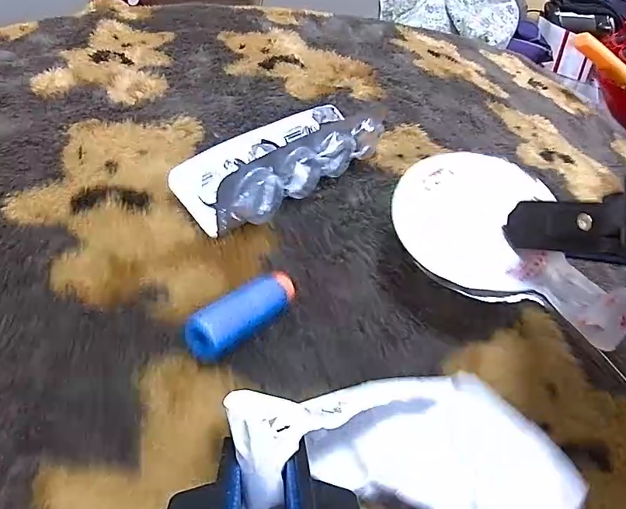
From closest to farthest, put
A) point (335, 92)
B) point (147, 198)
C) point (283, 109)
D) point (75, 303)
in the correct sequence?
1. point (75, 303)
2. point (147, 198)
3. point (283, 109)
4. point (335, 92)

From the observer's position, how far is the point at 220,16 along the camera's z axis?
14.96 inches

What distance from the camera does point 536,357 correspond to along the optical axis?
0.178 m

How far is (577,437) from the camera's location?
0.155 metres

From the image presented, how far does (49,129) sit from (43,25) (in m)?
0.200

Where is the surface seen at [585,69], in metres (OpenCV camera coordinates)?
(1.010, -0.718, 1.474)

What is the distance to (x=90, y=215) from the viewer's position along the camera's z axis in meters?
0.182

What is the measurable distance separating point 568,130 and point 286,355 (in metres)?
0.361

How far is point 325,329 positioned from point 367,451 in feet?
0.162

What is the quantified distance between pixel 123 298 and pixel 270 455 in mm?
83

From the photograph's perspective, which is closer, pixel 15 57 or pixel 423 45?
pixel 15 57

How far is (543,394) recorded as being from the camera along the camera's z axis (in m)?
0.165

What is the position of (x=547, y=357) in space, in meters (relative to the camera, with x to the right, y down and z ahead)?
(0.099, 0.039, 0.179)

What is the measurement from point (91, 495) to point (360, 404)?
81 millimetres

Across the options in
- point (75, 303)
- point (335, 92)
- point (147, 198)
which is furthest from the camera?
point (335, 92)

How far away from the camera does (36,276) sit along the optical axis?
155 millimetres

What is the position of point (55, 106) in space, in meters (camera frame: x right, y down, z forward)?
(-0.145, -0.092, 0.240)

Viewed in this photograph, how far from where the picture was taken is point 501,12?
4.391 ft

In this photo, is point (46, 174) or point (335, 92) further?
point (335, 92)

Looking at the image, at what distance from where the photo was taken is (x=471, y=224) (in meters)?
0.179

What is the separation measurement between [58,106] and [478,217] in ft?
0.750

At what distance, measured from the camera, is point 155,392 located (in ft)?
0.441

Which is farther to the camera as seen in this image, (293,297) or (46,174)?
(46,174)
